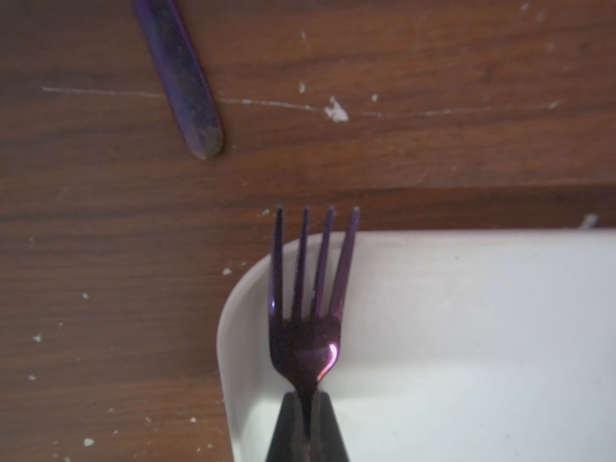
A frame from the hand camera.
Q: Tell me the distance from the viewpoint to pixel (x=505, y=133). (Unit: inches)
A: 3.1 in or so.
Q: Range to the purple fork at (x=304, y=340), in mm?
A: Estimated at 79 mm.
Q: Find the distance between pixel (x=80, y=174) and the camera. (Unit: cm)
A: That's 7.7 cm.
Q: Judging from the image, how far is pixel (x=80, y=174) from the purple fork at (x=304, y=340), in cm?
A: roughly 8.2 cm
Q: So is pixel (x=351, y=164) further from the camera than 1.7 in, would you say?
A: Yep.
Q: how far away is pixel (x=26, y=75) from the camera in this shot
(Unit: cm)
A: Pixel (x=26, y=75) sits about 7.0 cm away.
